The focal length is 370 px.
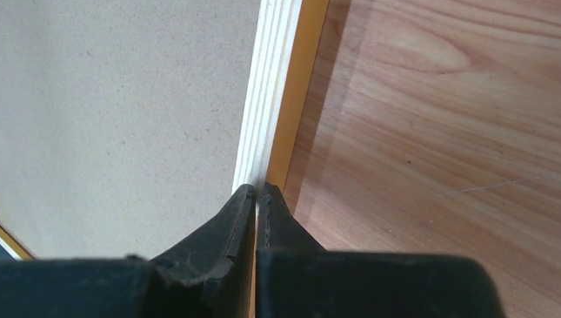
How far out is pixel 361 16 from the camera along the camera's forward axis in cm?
12.2

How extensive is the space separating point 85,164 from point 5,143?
138mm

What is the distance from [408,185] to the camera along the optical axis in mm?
136

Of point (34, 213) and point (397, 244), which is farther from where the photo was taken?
point (34, 213)

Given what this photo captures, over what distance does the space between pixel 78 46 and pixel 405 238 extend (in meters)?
0.204

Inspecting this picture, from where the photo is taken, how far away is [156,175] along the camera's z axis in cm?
21.7

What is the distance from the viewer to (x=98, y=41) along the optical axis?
0.199 metres

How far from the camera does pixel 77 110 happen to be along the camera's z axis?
9.42 inches

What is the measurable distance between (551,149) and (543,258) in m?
0.037

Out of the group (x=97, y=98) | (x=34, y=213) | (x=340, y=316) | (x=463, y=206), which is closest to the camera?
(x=340, y=316)

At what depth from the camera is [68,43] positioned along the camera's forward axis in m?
0.218

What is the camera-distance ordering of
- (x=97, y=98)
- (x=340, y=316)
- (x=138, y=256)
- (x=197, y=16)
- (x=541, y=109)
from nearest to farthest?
1. (x=340, y=316)
2. (x=541, y=109)
3. (x=197, y=16)
4. (x=97, y=98)
5. (x=138, y=256)

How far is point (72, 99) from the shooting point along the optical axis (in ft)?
0.781

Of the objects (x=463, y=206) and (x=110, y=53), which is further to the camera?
(x=110, y=53)

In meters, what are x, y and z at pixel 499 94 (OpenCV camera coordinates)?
(0.064, -0.019, 0.109)

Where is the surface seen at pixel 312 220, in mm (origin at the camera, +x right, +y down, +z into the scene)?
(14, 27, 166)

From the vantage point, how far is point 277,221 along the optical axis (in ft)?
0.332

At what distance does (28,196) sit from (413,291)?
0.407 m

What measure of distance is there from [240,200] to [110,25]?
13.1cm

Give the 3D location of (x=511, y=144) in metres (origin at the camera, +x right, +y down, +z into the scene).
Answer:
(0.069, -0.004, 0.113)

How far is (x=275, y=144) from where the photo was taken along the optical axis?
0.485 feet

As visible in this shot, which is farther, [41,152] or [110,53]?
[41,152]

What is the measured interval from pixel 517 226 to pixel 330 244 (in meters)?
0.072
